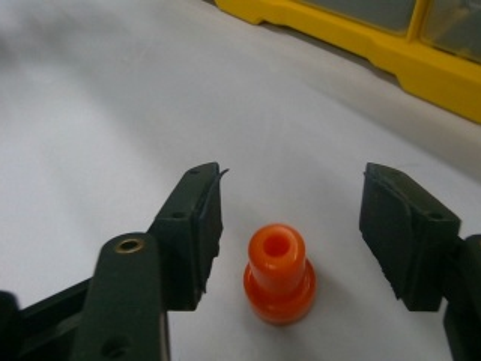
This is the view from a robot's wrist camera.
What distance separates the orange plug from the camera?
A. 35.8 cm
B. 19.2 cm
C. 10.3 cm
C. 10.3 cm
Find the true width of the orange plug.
2.6 cm
